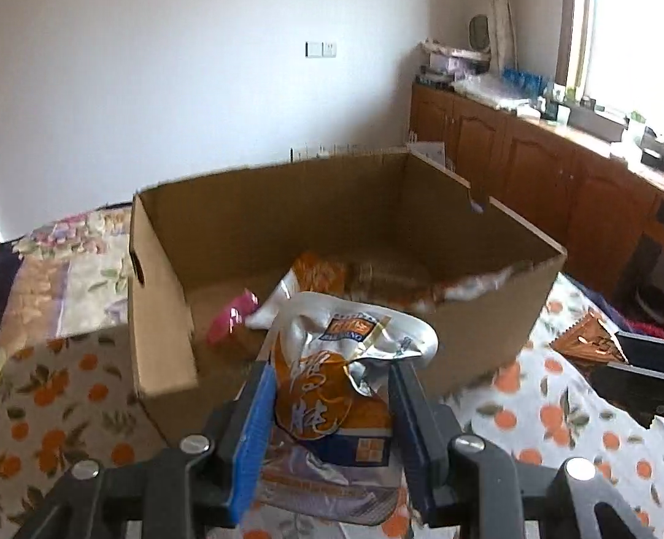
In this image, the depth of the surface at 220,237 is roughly 37.3 cm.
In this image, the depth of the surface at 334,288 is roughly 37.0 cm.
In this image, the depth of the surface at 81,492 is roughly 5.5 cm.
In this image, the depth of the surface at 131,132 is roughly 159.4 cm.
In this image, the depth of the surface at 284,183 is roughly 37.3 cm.
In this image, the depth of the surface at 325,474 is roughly 10.7 cm.
